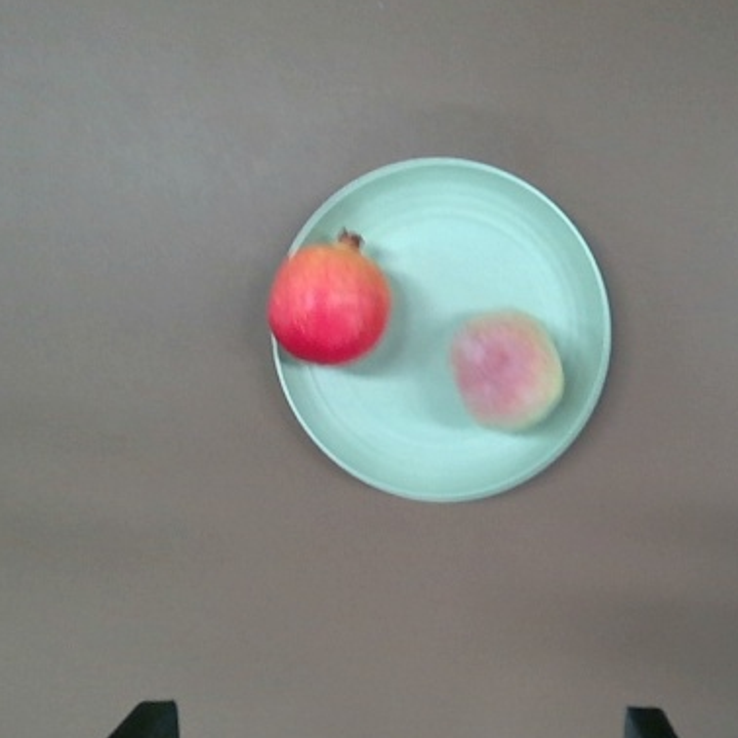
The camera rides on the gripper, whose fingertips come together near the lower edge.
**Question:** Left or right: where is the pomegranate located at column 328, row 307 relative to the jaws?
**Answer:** Left

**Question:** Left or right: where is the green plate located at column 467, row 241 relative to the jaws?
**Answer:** Right

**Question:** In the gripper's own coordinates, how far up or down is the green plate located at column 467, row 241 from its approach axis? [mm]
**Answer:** 159 millimetres up

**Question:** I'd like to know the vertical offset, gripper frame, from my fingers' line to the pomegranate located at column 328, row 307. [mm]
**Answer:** 110 millimetres up

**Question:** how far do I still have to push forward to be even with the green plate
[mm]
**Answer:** 375 millimetres

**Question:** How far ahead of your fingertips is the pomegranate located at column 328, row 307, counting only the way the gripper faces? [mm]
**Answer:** 316 millimetres

